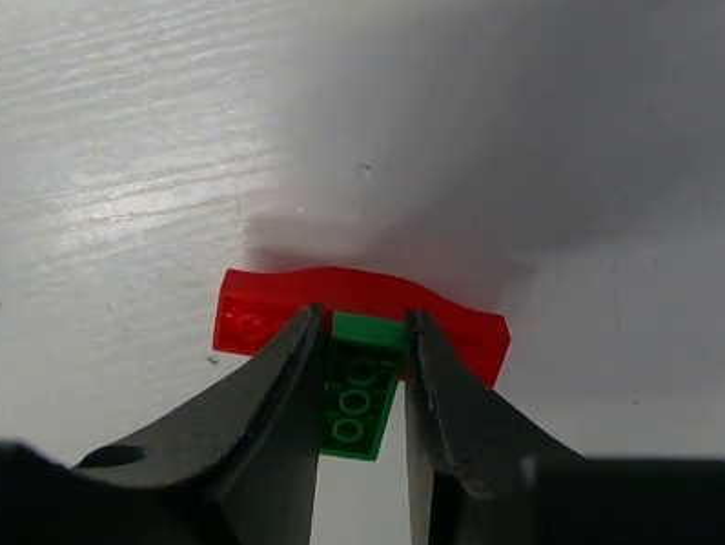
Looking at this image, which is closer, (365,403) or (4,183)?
(365,403)

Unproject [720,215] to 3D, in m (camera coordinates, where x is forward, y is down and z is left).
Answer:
(0.158, -0.013, -0.082)

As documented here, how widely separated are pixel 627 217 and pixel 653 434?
67 mm

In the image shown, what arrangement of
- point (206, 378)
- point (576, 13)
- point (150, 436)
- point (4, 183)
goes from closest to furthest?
point (150, 436), point (576, 13), point (4, 183), point (206, 378)

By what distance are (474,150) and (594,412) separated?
0.268 feet

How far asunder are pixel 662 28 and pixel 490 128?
0.129 feet

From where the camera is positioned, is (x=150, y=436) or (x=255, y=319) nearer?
(x=150, y=436)

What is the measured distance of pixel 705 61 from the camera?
141 mm

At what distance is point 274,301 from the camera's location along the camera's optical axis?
0.506ft

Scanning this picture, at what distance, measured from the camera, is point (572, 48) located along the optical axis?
0.140 m

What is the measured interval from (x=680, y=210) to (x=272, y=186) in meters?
0.092

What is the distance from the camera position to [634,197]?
157mm

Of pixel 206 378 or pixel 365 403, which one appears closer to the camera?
pixel 365 403

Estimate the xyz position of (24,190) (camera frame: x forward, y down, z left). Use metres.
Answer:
(0.161, -0.018, 0.075)

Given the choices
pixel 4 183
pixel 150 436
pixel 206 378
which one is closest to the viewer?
pixel 150 436

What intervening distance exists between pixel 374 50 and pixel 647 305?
0.090 m

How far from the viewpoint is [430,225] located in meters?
0.162

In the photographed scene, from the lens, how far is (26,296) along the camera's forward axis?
17.5 cm

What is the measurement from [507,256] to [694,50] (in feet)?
0.194

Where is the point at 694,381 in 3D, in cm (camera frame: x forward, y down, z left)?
(18.2, 2.8, -8.6)

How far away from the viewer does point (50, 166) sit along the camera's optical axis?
0.516 feet

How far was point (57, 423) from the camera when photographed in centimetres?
19.5

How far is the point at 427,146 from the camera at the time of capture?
152 millimetres
